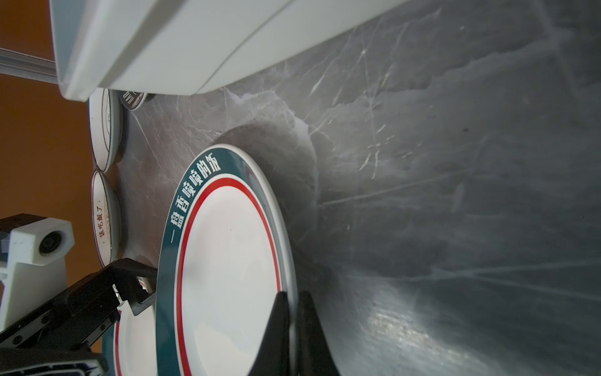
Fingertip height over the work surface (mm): 36
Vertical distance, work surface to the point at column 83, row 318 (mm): 81
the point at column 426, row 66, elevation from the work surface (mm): 0
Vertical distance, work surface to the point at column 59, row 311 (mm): 97
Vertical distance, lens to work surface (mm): 105
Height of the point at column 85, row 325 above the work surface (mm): 80
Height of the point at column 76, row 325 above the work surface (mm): 87
